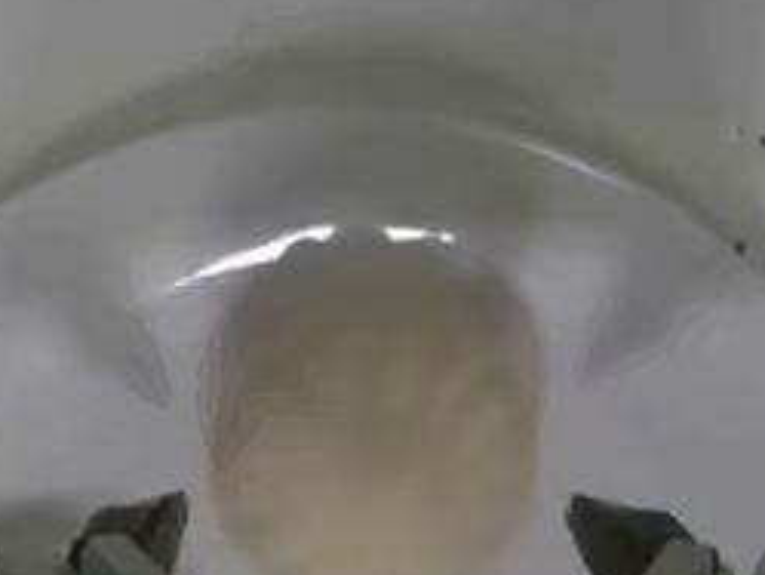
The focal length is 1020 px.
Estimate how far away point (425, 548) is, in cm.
26.4
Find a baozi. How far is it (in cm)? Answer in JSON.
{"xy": [370, 416], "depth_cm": 26.1}
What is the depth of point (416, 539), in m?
0.264
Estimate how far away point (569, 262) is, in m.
0.262
